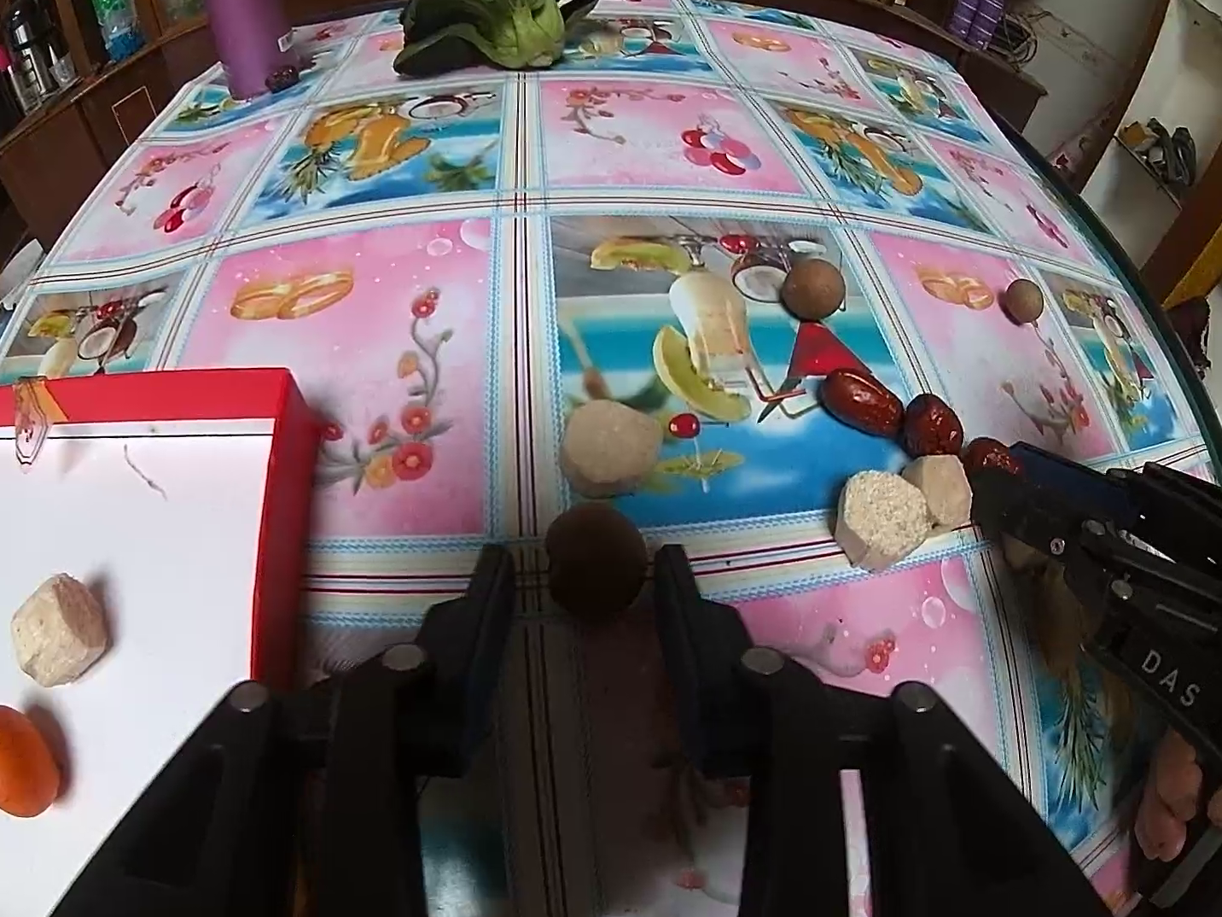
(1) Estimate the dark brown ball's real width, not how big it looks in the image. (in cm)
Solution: 2.1 cm
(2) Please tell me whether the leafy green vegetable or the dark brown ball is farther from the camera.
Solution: The leafy green vegetable
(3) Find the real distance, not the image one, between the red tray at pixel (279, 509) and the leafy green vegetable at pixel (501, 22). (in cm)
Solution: 28.9 cm
